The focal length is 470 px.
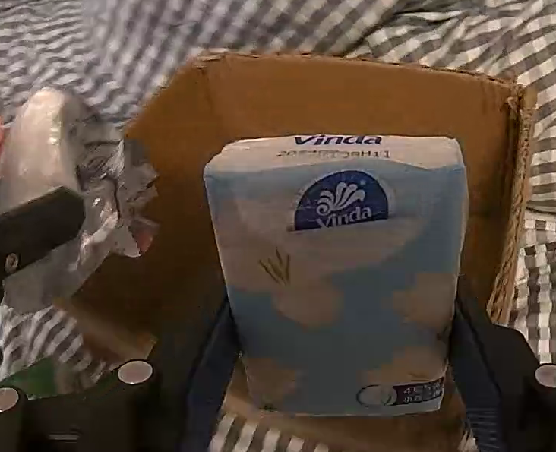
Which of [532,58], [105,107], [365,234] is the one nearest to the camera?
[365,234]

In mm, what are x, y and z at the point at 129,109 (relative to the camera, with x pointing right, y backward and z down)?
(-146, -428, -109)

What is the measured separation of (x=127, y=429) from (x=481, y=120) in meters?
0.283

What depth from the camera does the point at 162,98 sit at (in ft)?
1.100

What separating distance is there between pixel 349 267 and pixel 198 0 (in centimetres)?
31.2

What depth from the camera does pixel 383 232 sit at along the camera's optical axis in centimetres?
8.3

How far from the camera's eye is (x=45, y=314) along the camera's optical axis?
1.346 feet

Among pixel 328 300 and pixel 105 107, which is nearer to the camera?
pixel 328 300

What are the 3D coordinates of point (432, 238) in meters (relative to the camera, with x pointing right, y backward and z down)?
(0.028, -0.082, 0.003)

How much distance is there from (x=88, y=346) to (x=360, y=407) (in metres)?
0.269

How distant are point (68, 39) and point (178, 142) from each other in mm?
195

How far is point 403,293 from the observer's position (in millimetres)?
87

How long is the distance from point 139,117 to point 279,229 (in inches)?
10.56

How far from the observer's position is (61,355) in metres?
0.380

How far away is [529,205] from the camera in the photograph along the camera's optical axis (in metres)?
0.336

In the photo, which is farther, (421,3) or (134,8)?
(134,8)

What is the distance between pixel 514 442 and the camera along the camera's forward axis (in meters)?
0.062

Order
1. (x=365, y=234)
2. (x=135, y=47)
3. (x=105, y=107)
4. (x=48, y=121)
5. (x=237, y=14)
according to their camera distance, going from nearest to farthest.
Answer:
(x=365, y=234) → (x=48, y=121) → (x=237, y=14) → (x=135, y=47) → (x=105, y=107)

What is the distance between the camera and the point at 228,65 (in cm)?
34.7

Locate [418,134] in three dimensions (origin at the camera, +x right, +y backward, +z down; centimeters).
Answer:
(9.9, -31.4, -6.4)

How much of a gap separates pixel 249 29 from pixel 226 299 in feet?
0.943

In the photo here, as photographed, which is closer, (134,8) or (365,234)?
(365,234)

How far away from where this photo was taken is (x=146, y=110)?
12.85 inches
